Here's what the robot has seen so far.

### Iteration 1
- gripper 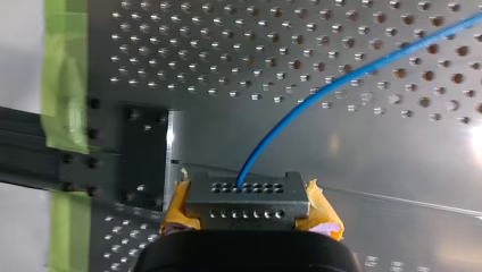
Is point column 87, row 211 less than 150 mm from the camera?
no

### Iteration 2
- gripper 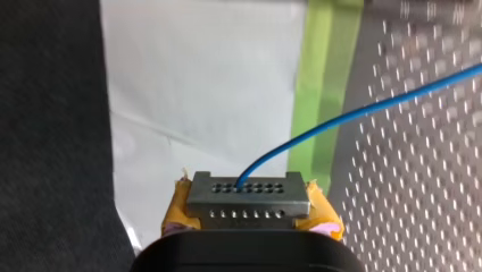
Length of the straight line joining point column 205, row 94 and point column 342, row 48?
Measured in 3D, the distance from point column 205, row 94 to point column 342, row 48 is 170 mm.
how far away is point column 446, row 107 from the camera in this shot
Point column 446, row 107 has a depth from the camera of 301 mm.

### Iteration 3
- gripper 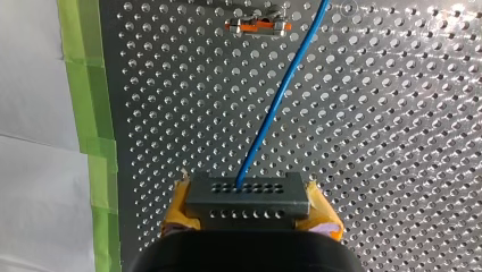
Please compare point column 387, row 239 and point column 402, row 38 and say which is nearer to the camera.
Comparing point column 387, row 239 with point column 402, row 38, the nearer to the camera is point column 402, row 38.
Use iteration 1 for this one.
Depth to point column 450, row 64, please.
The depth of point column 450, row 64 is 254 mm.
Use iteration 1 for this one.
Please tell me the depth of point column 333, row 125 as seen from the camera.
The estimated depth of point column 333, row 125 from the camera is 281 mm.
